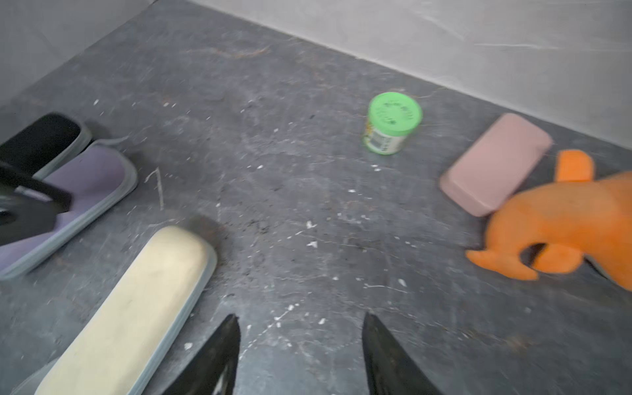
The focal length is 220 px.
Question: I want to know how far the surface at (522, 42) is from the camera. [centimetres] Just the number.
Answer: 31.6

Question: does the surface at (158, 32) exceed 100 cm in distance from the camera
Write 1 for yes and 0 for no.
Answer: 0

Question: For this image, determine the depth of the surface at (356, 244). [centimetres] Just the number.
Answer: 27.7

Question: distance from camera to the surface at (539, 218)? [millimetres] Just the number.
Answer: 240

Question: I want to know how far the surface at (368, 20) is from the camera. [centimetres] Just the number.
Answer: 39.2

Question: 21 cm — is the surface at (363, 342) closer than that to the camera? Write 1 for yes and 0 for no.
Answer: 1

